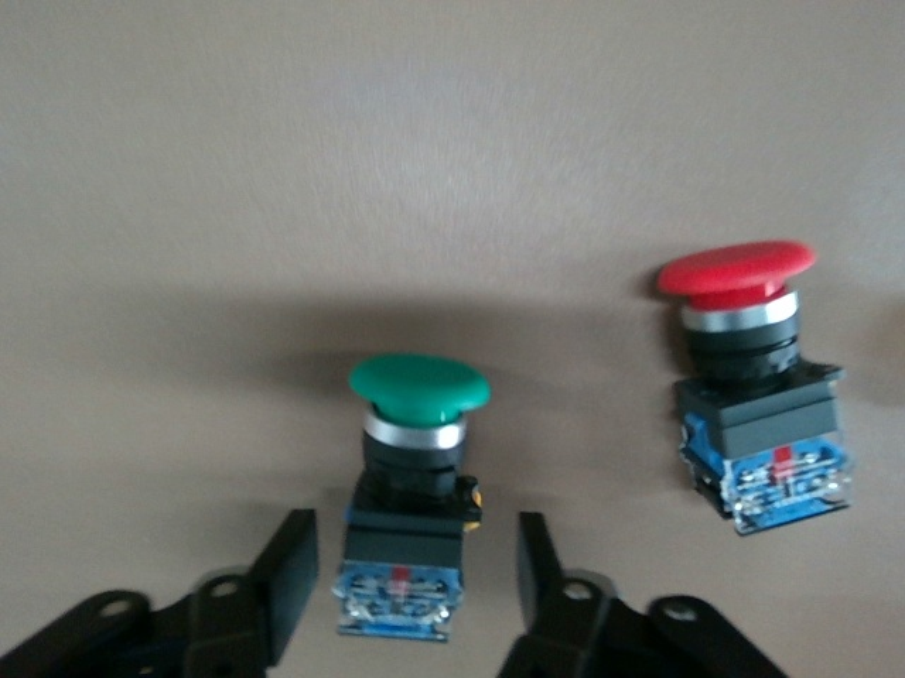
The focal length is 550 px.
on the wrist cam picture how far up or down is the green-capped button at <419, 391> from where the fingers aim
Nudge it 4.7 centimeters up.
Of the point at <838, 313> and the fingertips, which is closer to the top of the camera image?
The point at <838, 313> is closer to the top edge than the fingertips.
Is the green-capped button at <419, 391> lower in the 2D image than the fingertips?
No.
